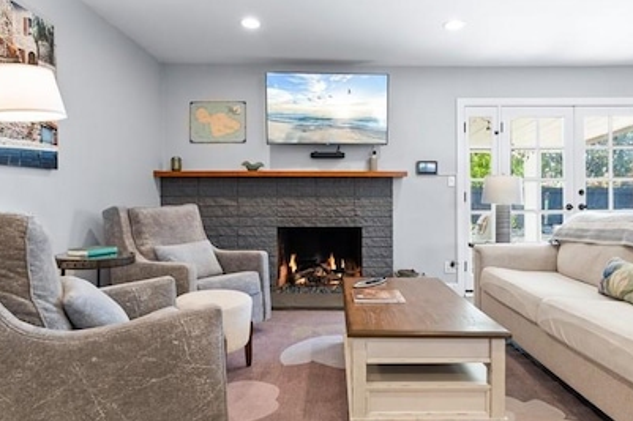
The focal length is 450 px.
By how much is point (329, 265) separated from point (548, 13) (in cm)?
292

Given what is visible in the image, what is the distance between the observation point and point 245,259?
11.3ft

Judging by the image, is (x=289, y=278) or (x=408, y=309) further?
(x=289, y=278)

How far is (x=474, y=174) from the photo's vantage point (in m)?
4.49

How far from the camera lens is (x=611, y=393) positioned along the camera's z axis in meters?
1.74

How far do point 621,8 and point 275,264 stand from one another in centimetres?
340

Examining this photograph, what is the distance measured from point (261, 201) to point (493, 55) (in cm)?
255

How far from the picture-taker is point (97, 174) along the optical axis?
3247mm

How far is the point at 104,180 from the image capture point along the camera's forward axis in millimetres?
3361

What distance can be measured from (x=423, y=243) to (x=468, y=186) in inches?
28.6

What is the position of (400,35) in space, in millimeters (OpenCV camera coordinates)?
(680, -1421, 3563)

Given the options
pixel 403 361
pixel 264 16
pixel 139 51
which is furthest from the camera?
pixel 139 51

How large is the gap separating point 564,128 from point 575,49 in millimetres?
834

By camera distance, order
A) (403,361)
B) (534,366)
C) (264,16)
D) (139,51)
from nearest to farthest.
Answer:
1. (403,361)
2. (534,366)
3. (264,16)
4. (139,51)

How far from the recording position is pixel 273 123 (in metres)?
4.31

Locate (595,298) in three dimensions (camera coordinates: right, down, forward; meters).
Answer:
(1.43, 0.45, 2.27)

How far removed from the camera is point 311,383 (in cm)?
235

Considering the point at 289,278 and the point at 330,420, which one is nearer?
the point at 330,420

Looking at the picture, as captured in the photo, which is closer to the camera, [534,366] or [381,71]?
[534,366]

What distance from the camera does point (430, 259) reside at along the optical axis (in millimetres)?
4509

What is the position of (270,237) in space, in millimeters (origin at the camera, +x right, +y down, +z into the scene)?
(-425, 246, 4294)

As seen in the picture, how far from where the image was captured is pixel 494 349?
1787 mm

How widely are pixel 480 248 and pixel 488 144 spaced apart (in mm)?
1592
